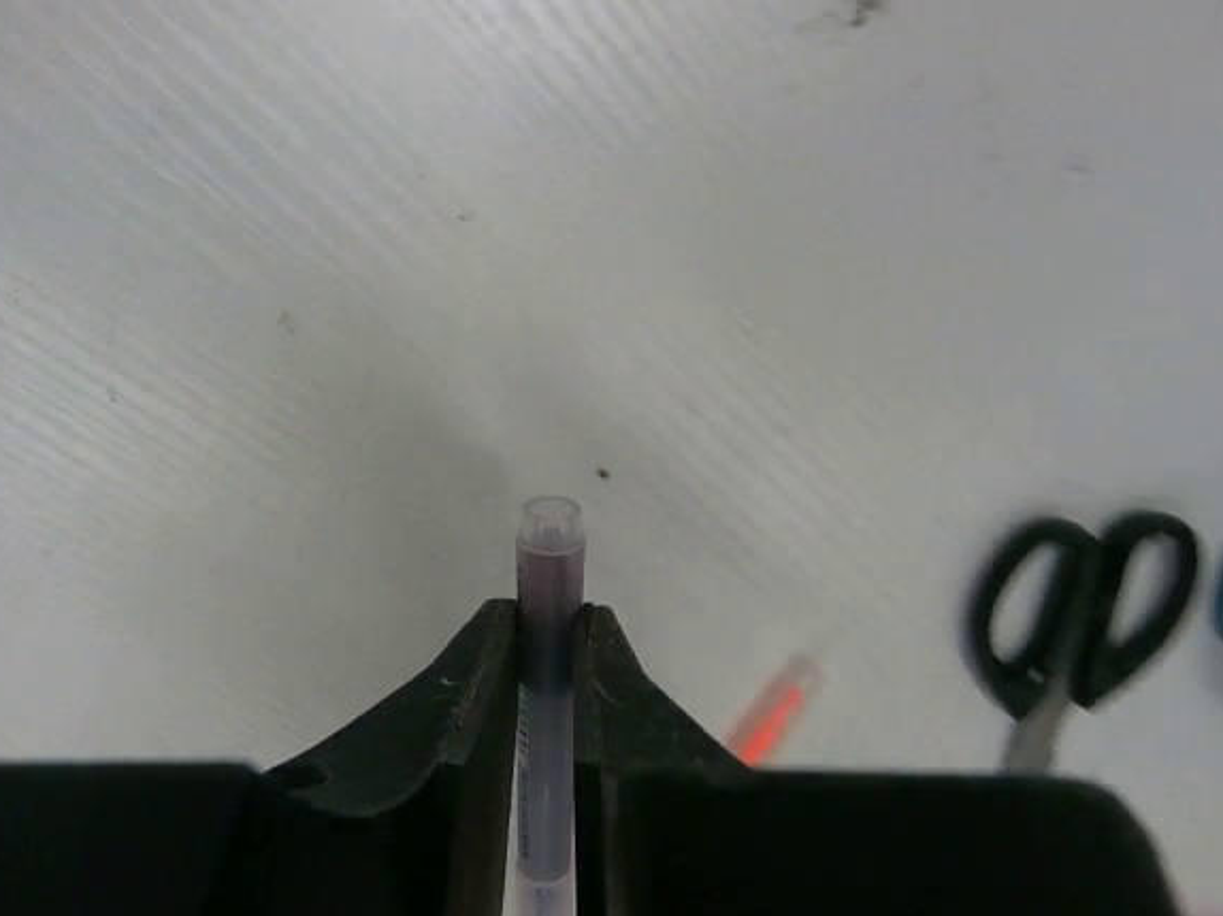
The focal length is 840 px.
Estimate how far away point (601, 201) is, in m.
0.164
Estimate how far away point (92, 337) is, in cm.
15.8
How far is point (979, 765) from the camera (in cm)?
24.9
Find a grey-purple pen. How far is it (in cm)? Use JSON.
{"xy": [552, 520], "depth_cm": 13.7}
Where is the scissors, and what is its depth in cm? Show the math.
Location: (1068, 661)
Edge pixels: (989, 693), (1160, 512)
Apparent size = √((1160 − 989)² + (693 − 512)²) = 249 px
Physical size ≈ 6.4 cm
Depth = focal length × physical size / apparent size = 840 × 6.4 / 249 = 21.6 cm
